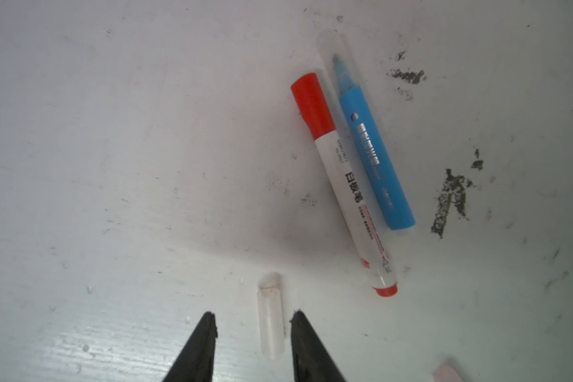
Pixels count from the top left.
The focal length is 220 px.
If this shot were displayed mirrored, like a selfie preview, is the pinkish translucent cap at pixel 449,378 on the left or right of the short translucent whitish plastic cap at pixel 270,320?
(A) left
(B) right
(A)
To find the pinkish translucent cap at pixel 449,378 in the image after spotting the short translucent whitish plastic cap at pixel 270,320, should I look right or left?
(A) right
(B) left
(A)
